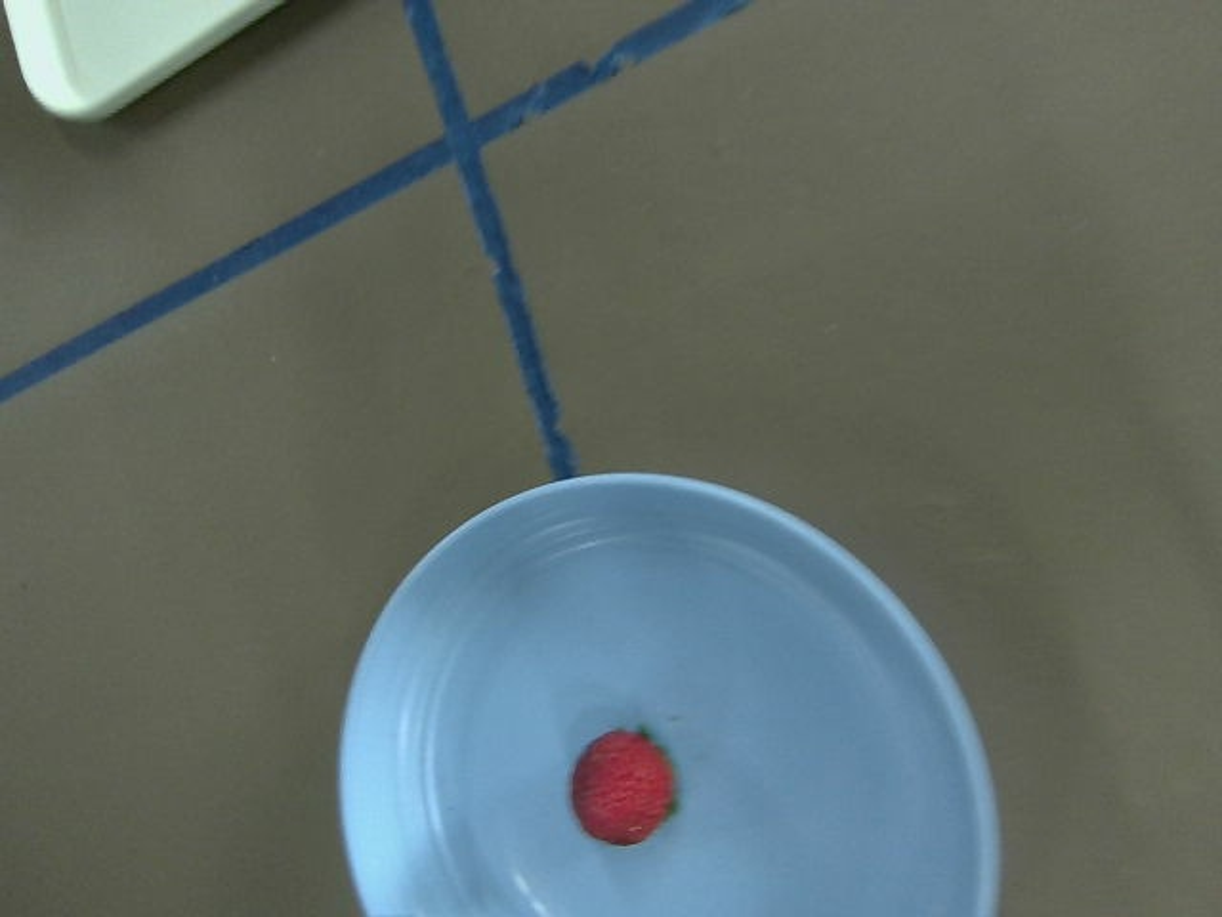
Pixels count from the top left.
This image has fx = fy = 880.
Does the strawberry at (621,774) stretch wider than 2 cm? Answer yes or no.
Yes.

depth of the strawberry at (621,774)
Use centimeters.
25.9 cm.

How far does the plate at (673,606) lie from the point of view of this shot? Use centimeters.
27.1 cm.

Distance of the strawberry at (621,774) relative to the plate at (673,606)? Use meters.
0.051 m.

